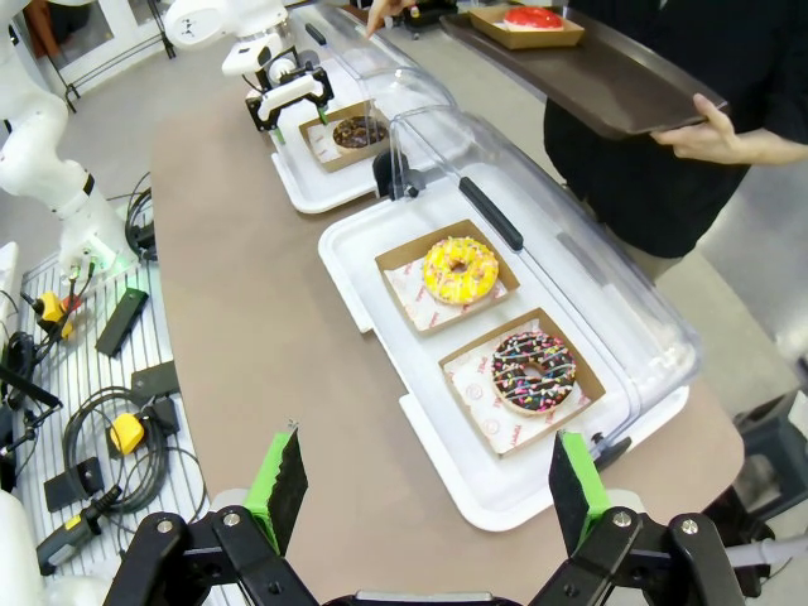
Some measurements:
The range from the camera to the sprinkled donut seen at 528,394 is 0.46 m.
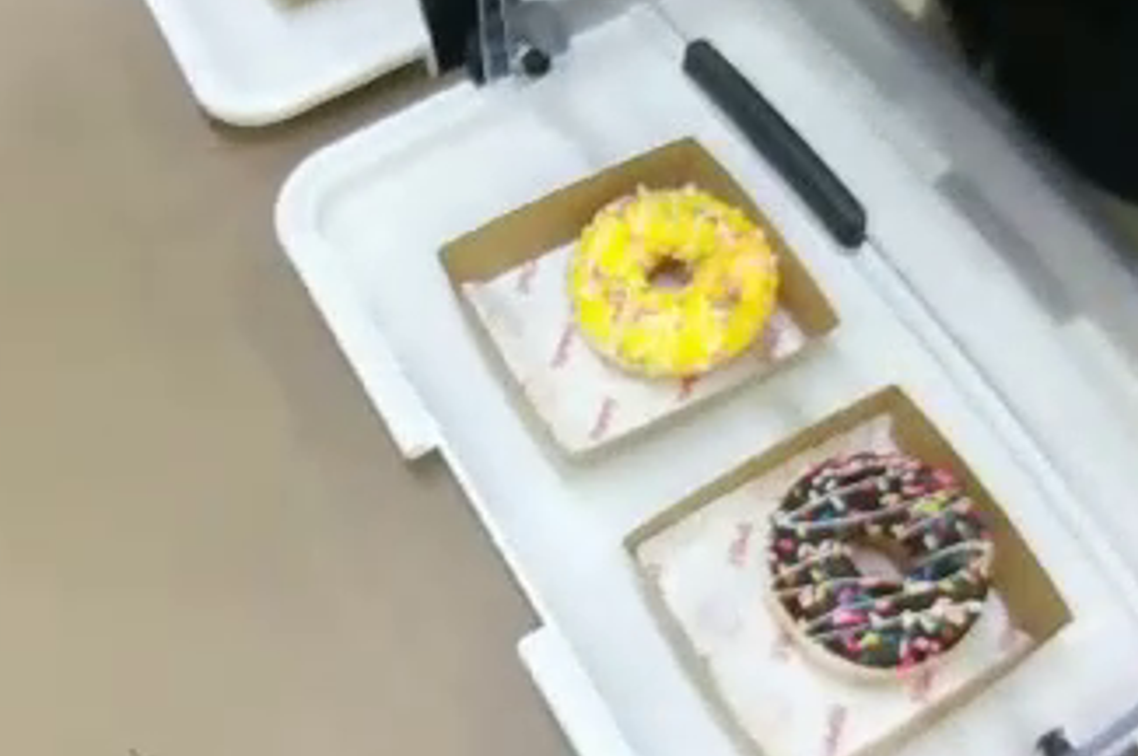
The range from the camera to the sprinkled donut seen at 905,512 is 0.49 m.
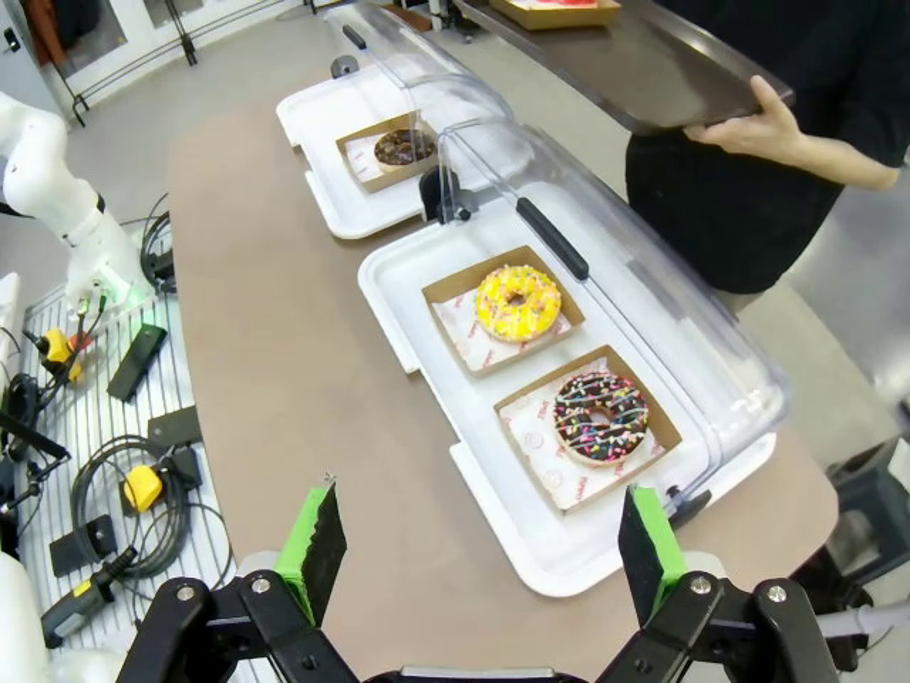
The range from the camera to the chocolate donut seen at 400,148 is 0.74 m.
